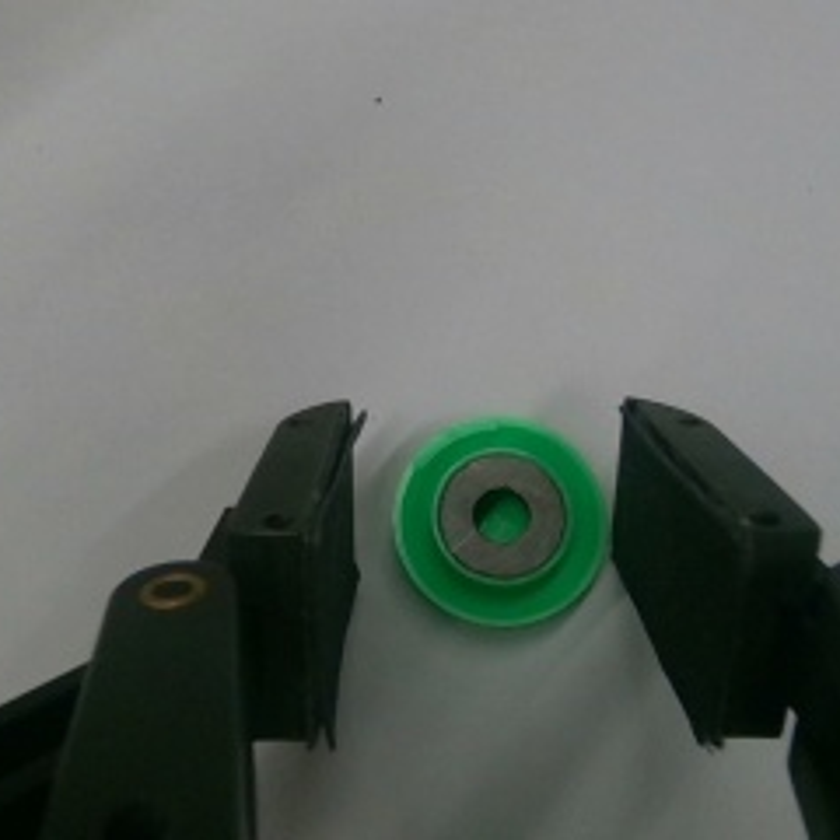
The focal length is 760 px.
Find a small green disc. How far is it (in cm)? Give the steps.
Position in the image: (498, 603)
Opposite edges: (397, 521), (603, 521)
Span in the image = 603 − 397 = 206 px
Real span ≈ 2.9 cm
Distance from the camera = focal length × real span ÷ span in the image = 760 × 2.9 ÷ 206 = 10.7 cm
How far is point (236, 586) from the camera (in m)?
0.068
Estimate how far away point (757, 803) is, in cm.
9.7
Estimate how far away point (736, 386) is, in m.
0.118
